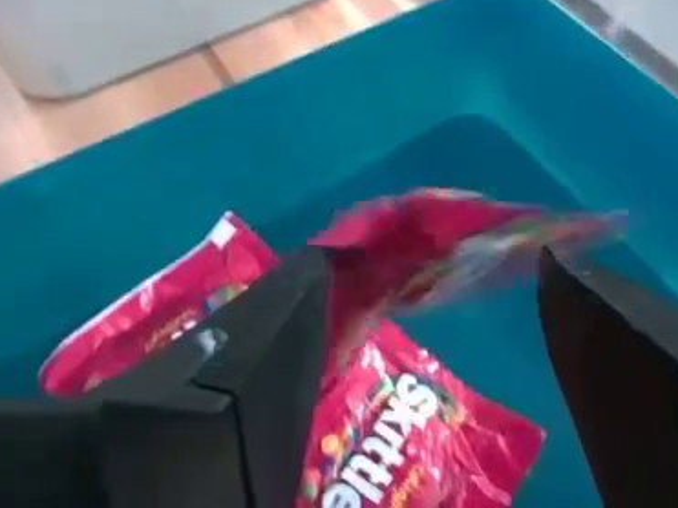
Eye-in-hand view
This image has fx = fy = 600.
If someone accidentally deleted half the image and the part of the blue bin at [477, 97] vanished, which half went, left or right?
Right
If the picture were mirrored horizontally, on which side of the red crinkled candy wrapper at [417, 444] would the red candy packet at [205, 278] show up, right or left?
Right
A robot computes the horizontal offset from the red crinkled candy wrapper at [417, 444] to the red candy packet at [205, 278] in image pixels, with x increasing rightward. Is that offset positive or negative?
Negative
